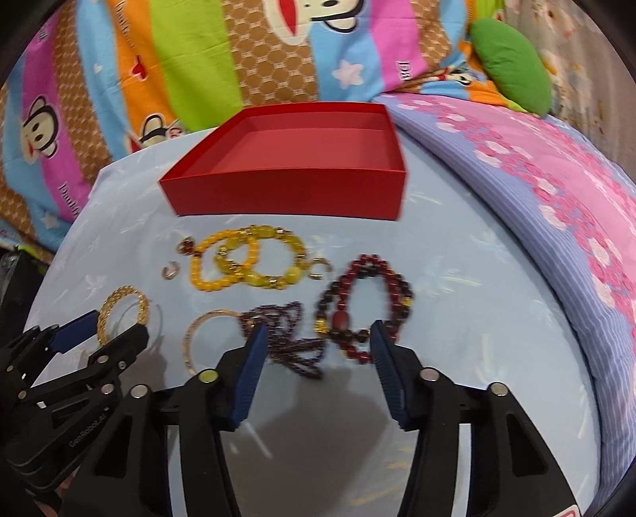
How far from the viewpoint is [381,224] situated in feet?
0.688

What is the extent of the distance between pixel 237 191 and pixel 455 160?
0.805 ft

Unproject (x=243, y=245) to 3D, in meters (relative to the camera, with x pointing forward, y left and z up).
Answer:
(0.207, 0.066, 0.019)

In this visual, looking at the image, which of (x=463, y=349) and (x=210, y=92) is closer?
(x=463, y=349)

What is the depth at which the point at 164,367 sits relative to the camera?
13.9 centimetres

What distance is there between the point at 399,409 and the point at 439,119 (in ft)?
1.310

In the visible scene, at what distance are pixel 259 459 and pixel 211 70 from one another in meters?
0.539

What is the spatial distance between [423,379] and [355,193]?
158mm

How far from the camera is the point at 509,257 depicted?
17.5 centimetres

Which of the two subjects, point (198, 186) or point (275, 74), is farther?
point (275, 74)

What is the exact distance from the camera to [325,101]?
384 mm

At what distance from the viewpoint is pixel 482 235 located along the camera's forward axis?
19.4 cm

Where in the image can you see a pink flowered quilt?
[557, 191]

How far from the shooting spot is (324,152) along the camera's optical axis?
1.011 feet

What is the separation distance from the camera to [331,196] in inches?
7.96

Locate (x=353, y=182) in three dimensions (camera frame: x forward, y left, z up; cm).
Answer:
(18.8, -2.7, 6.7)

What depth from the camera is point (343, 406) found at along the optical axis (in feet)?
0.400

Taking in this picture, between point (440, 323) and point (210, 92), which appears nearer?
point (440, 323)
